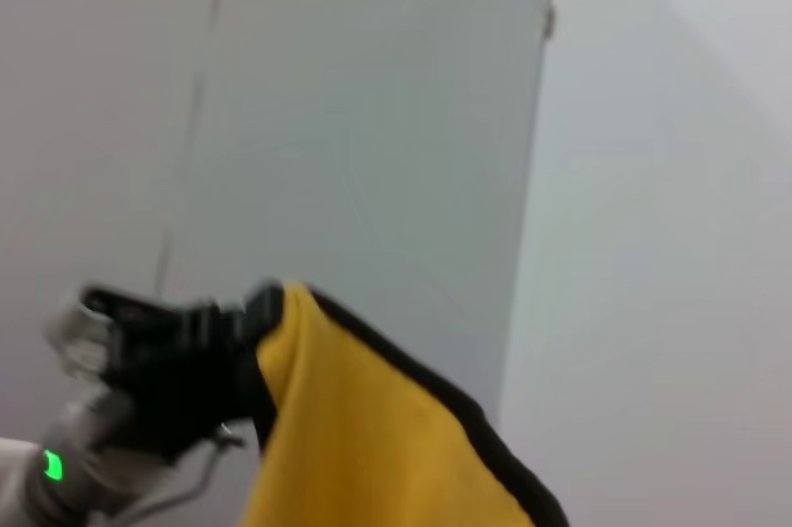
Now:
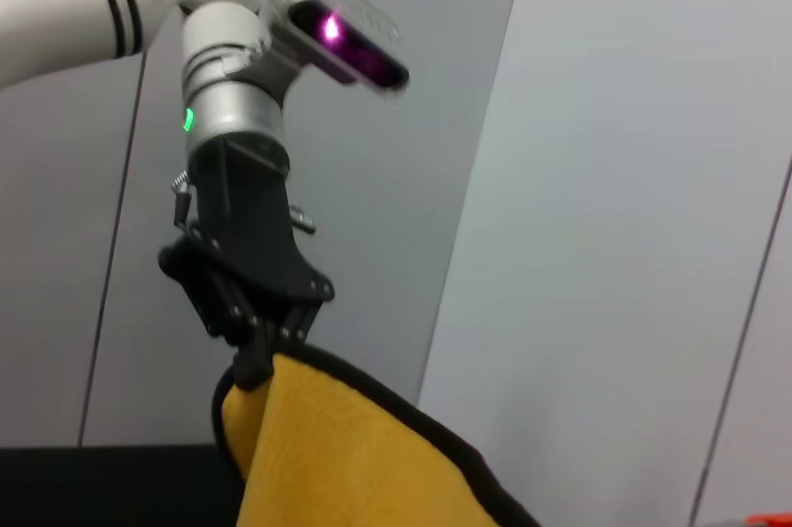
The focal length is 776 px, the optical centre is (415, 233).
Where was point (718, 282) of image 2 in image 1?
[781, 457]
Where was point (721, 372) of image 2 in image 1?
out of view
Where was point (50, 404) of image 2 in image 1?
out of view
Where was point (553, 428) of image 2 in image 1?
out of view
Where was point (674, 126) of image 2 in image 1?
[695, 295]
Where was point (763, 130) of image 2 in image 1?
[791, 281]
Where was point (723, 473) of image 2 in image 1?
out of view
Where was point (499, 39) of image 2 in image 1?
[501, 242]
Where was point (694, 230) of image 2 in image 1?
[742, 402]
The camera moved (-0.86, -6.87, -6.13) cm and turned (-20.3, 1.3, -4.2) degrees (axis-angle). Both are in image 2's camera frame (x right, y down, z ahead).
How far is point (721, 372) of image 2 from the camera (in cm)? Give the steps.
Match in image 1: out of view, so can't triangulate
Estimated depth ≈ 64.2 cm
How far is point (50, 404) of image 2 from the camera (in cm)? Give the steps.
Match in image 1: out of view, so can't triangulate
Estimated depth ≈ 75.7 cm
